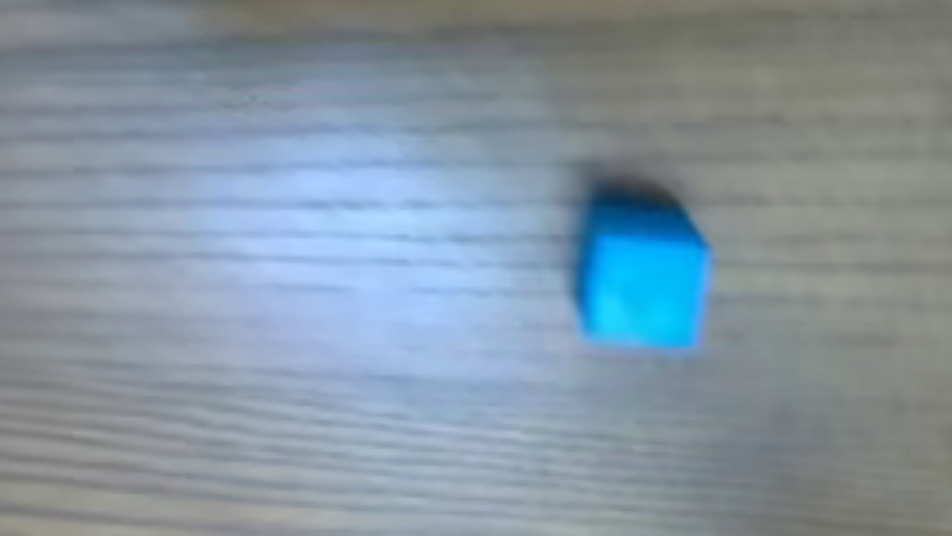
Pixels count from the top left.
From the viewpoint of this photo, the blue cube is 26.0 cm away.
For the blue cube, the width is 2.9 cm.
